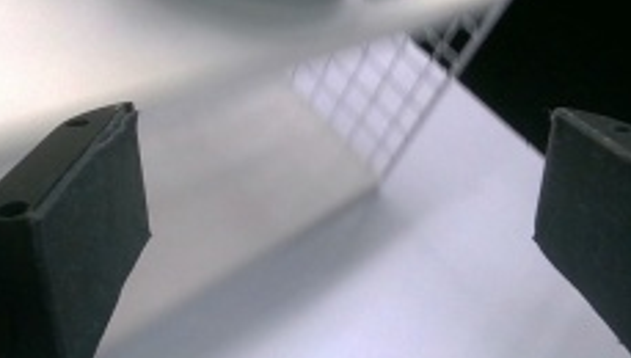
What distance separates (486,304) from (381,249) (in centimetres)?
9.3

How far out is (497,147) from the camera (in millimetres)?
623

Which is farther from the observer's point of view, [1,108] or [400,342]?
[400,342]

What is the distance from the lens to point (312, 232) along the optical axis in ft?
1.496

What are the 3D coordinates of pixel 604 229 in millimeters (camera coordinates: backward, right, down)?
(-91, 44, 8)

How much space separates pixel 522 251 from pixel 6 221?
0.513 m

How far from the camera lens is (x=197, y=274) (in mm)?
381

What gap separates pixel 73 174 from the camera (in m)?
0.080

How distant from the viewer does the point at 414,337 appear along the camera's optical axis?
0.429 meters

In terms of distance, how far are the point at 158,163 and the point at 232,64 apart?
20.7 centimetres

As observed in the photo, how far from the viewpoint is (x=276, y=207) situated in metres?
0.440

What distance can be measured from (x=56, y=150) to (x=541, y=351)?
45.2 centimetres

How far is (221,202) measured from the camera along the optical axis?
42.3cm

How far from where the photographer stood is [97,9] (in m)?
0.227

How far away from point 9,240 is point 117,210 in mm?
25

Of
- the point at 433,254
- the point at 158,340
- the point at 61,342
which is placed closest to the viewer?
the point at 61,342

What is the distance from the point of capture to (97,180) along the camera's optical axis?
0.087 meters

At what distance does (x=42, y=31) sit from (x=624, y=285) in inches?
7.81

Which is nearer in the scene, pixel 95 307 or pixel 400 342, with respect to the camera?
pixel 95 307

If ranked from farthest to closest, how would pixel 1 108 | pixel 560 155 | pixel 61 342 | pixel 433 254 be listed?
pixel 433 254, pixel 1 108, pixel 560 155, pixel 61 342

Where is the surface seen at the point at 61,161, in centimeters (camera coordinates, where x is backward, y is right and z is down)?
(-8.3, -3.6, -0.3)

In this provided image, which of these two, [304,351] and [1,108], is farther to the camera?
[304,351]

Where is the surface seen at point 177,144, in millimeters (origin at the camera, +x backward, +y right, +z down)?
(-443, -103, -26)
